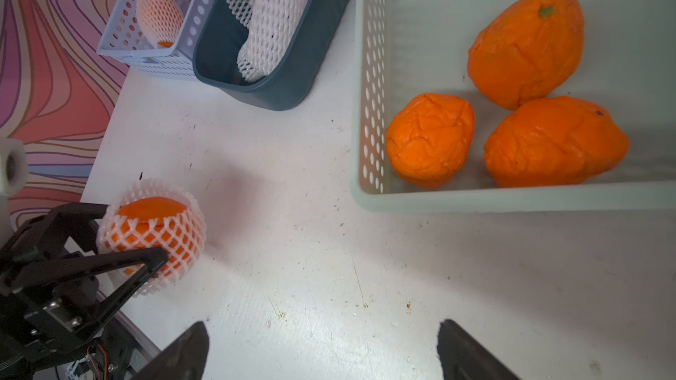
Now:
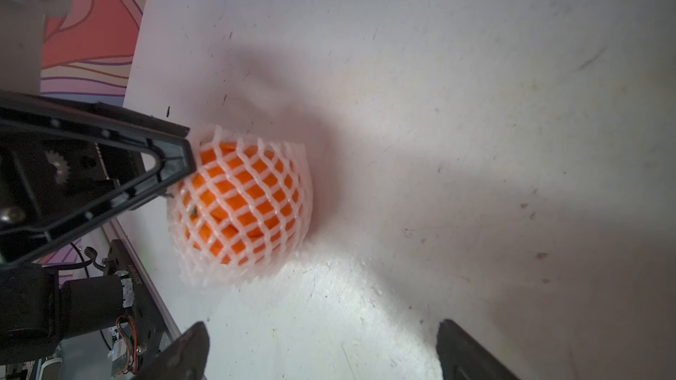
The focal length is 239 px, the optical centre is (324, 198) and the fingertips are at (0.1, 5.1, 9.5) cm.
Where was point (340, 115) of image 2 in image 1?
[262, 173]
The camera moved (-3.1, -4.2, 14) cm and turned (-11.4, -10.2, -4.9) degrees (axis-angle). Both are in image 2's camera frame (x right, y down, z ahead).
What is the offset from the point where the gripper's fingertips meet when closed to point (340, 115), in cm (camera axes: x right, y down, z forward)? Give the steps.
Match in image 1: (262, 173)
Lens distortion: small
With the camera's turn undone = (262, 173) rotated by (11.4, 10.2, 4.9) degrees = (309, 121)
Parallax in x = 309 - 340 = -31 px
Pixels from centre = 309 - 324 = -15 px
Depth = (focal length * move right - pixels from centre * move ahead) / parallax = (239 * (-3.1) - (-15) * 14) / (-31) = (-740.9 - (-210)) / (-31) = -530.9 / (-31) = 17.1 cm
Right of the camera ≈ 1.1 cm
Down from the camera ≈ -5.6 cm
Offset = (right, down, depth) - fingertips = (1.1, -5.6, 17.1) - (0.1, 5.1, 9.5) = (1.0, -10.7, 7.6) cm
Would the fingertips close on that exact spot? no
